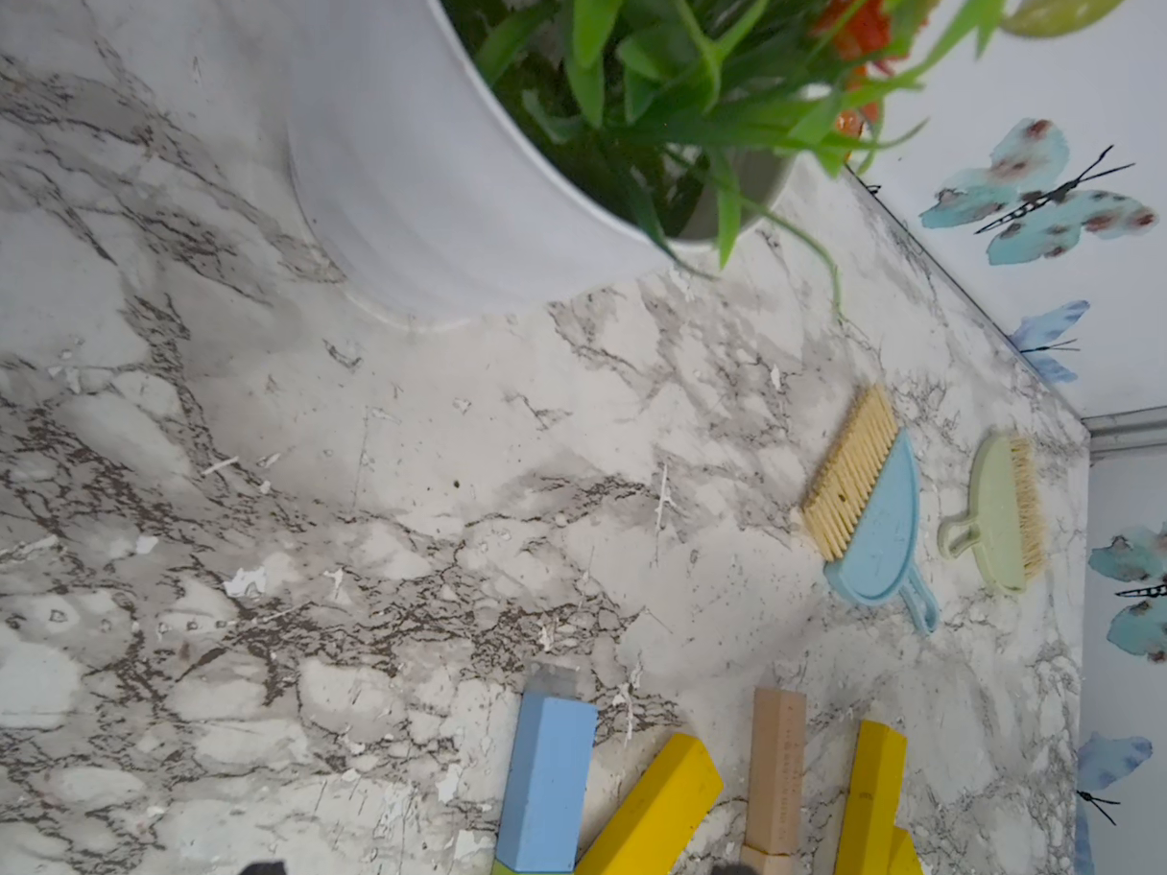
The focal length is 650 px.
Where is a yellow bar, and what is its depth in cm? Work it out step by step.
Position in the image: (628, 863)
Endpoints: (609, 821), (673, 865)
Size in pixels = √((673 - 609)² + (865 - 821)²) = 78 px
True size ≈ 3.4 cm
Distance = focal length × true size / size in pixels = 650 × 3.4 / 78 = 28.3 cm
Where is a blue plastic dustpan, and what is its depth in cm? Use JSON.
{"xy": [870, 575], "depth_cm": 40.3}
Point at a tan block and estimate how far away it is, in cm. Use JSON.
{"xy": [774, 787], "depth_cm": 32.7}
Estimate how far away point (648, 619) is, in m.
0.30
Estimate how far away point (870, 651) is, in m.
0.41
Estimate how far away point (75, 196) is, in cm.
18.2
